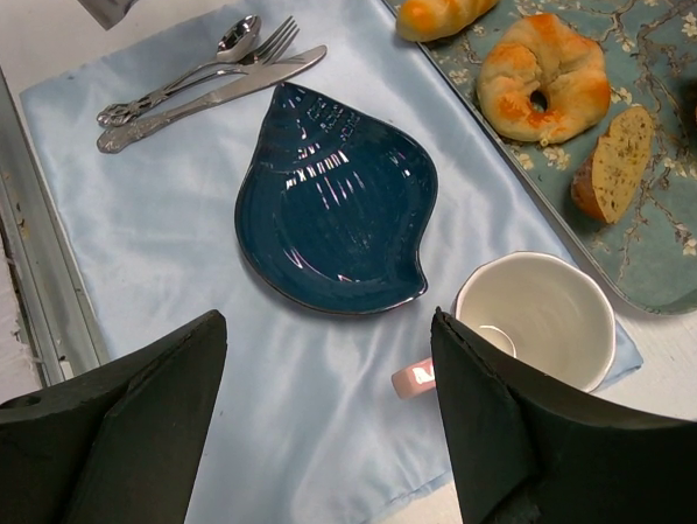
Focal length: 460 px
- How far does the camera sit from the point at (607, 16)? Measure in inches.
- About 17.1 inches
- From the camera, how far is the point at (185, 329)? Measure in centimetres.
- About 12.4 centimetres
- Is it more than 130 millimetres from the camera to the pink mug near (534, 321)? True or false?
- True
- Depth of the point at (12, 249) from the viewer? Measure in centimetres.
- About 38.4 centimetres
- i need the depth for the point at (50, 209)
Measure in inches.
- About 15.4 inches
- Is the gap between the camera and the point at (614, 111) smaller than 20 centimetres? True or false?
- False
